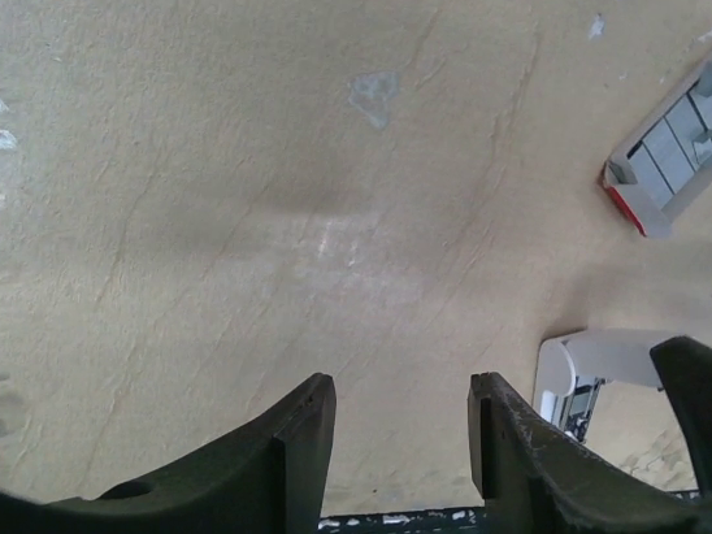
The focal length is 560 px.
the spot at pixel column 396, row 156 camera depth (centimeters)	19.0
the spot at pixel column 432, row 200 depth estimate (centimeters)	20.1
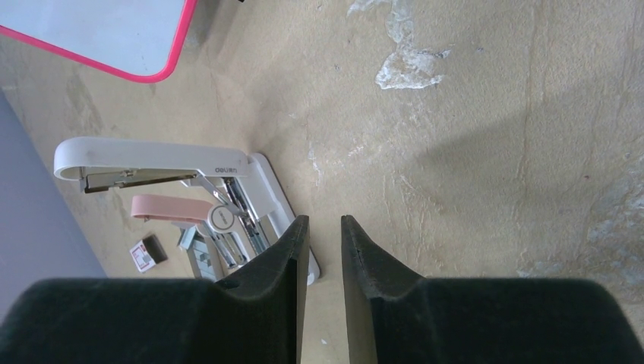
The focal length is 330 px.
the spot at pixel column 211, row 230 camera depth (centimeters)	28.4
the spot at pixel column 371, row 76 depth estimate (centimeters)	16.7
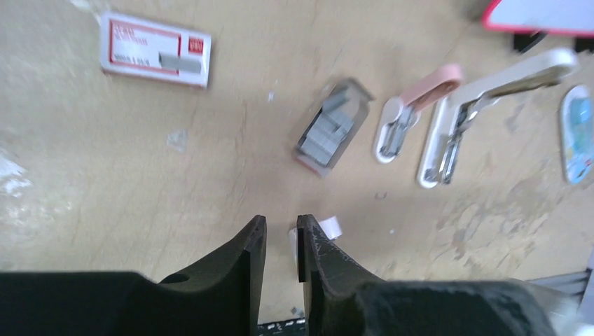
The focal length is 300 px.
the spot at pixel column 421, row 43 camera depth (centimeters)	31.4
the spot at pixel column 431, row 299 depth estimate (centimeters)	3.2
